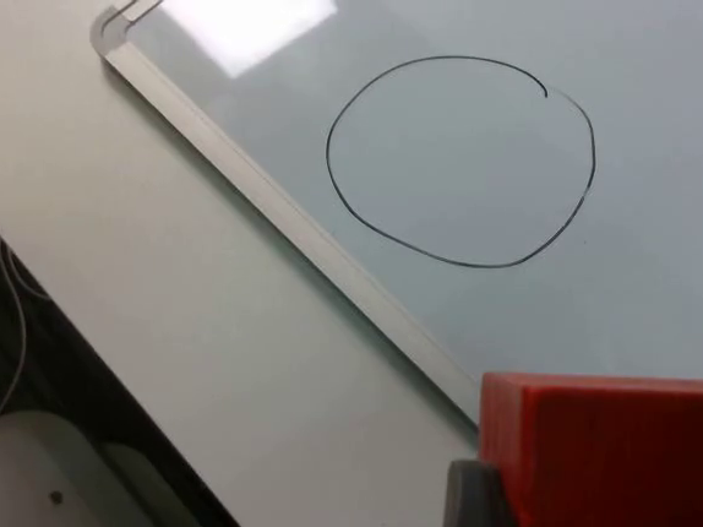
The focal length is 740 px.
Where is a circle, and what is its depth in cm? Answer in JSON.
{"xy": [461, 161], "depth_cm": 39.3}
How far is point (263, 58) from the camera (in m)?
0.423
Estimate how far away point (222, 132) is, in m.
0.408
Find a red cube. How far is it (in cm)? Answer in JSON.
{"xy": [626, 479], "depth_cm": 11.0}
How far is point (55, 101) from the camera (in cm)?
42.7
